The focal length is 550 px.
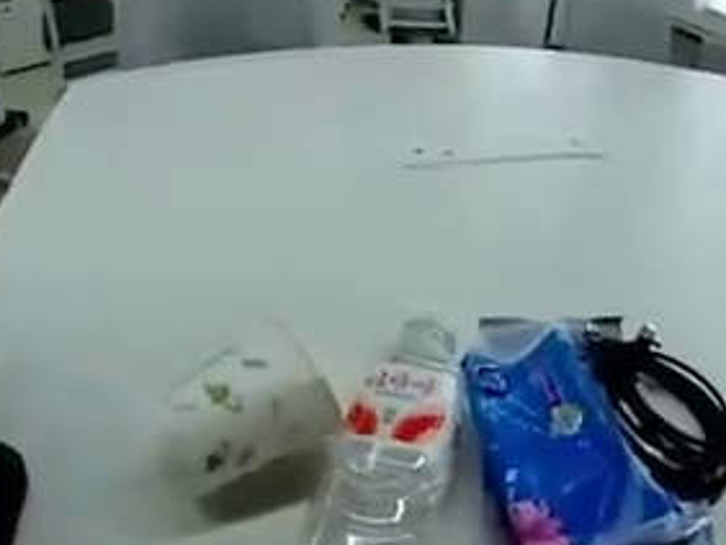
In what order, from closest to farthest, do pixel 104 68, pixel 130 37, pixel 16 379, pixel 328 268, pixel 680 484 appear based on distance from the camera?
1. pixel 680 484
2. pixel 16 379
3. pixel 328 268
4. pixel 130 37
5. pixel 104 68

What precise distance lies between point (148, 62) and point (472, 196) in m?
0.802

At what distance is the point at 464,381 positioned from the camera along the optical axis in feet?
0.898

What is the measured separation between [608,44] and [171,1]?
1.324 m

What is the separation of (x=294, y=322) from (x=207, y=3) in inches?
36.00

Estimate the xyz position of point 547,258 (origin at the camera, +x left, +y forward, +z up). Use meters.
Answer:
(-0.152, 0.433, 0.014)

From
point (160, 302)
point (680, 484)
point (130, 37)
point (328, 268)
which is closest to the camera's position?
point (680, 484)

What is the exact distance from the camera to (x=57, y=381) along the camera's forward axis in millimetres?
305

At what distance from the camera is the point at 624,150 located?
66.4 cm

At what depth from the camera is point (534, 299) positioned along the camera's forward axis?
38.6cm

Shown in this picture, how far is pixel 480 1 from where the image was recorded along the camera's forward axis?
3.142m

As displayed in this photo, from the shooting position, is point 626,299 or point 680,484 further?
point 626,299

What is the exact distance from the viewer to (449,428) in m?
0.230

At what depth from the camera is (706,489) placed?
0.779 feet

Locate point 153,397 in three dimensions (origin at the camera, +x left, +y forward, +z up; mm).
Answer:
(125, 299, -71)

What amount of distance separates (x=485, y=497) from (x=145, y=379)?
21.0cm

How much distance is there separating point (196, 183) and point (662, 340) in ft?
1.462

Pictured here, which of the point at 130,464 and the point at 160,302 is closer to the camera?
the point at 130,464

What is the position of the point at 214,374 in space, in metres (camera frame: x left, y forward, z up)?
(0.068, 0.239, -0.045)

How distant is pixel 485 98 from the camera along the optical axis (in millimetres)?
789

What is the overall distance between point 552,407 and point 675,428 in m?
0.078

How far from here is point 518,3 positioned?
327.7 cm

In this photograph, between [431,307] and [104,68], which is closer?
[431,307]
